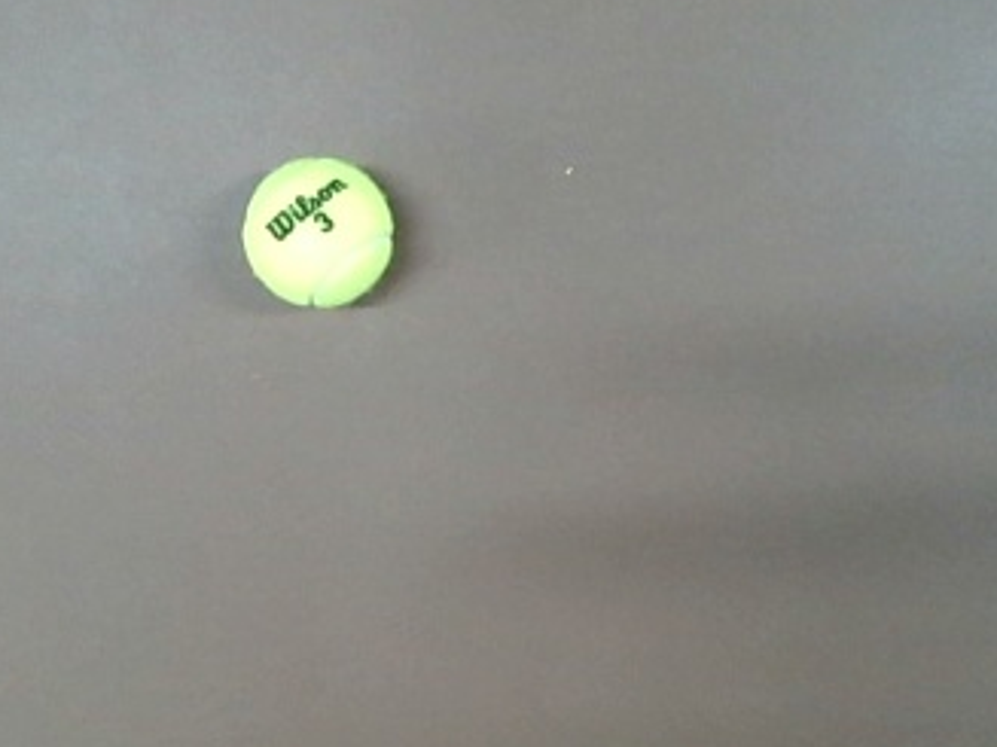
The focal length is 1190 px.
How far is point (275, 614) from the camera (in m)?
0.617
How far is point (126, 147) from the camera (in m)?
0.578
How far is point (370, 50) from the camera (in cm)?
56.7
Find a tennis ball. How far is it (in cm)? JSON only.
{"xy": [321, 218], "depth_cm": 52.1}
